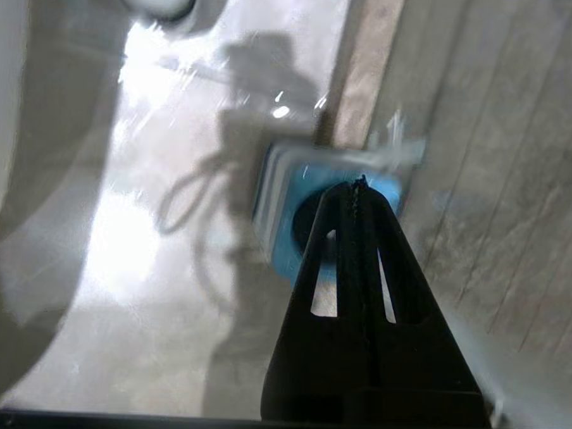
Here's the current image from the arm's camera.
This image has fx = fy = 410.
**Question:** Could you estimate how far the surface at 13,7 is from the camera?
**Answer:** around 38.6 centimeters

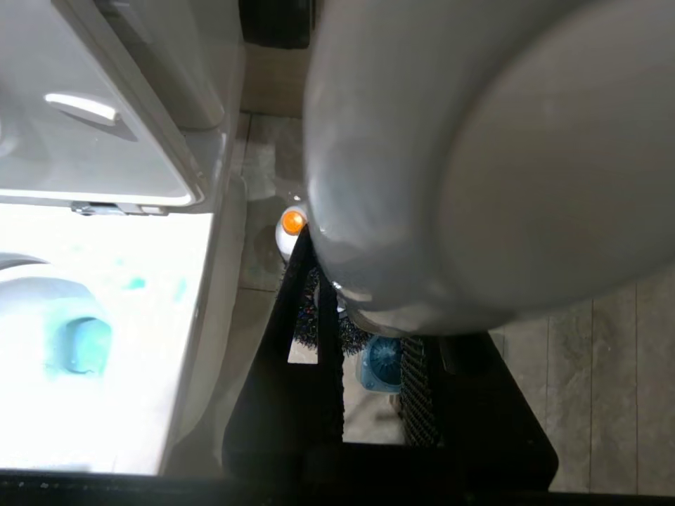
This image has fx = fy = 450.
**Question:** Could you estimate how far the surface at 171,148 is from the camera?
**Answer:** around 35.9 centimeters

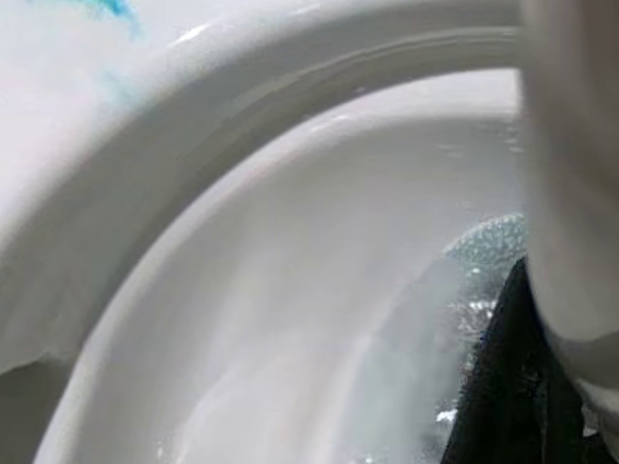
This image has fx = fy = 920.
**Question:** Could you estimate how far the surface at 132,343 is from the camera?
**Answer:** around 30.1 centimeters

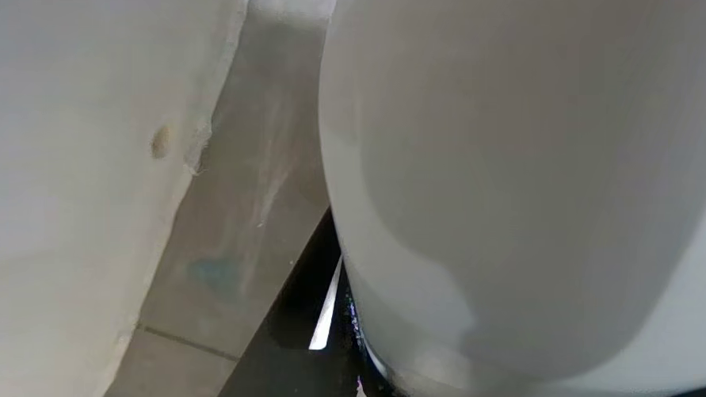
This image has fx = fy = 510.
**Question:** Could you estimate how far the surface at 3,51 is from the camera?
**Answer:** around 16.8 centimeters

